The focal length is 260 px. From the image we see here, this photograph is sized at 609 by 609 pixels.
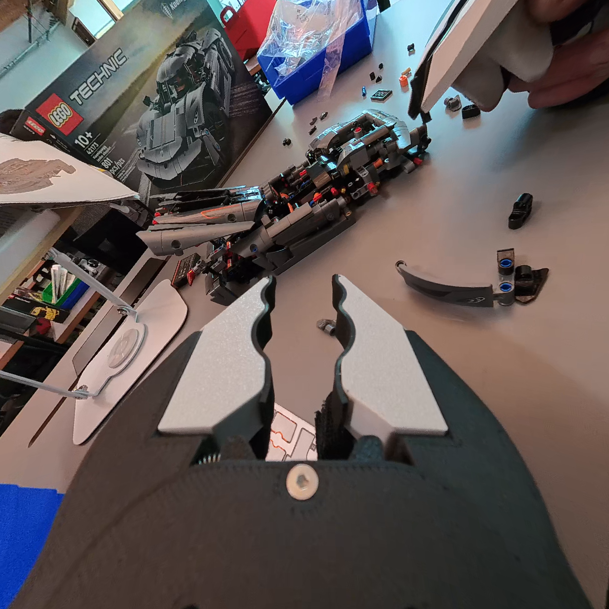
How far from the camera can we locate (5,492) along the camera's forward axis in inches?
7.22

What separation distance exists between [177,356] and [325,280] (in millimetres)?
176

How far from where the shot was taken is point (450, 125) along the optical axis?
0.844 feet

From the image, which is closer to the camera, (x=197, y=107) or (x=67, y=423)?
(x=67, y=423)

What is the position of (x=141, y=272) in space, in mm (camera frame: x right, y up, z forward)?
(-358, 71, 560)

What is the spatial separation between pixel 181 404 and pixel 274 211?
238 mm

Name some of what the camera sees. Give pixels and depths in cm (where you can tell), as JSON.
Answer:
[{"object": "blue bin", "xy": [313, 66], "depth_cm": 49.1}, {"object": "grey table", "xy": [497, 373], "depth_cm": 13.7}, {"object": "booklet stand", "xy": [132, 346], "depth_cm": 37.0}, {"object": "part-built grey Lego car", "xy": [296, 197]}]

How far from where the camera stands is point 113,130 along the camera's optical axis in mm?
438

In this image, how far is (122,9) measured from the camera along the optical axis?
4.86 metres

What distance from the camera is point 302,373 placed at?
0.670 ft

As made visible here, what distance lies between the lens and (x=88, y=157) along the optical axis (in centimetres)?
42.5

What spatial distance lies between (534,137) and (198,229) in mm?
288

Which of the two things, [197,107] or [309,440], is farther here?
[197,107]

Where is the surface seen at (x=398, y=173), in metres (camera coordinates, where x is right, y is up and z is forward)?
(0.097, 0.135, 0.263)

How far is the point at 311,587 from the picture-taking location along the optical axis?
3.8 cm

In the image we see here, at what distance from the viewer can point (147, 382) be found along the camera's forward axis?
7.4cm

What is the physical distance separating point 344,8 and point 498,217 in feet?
1.73

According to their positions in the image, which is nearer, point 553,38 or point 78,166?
point 553,38
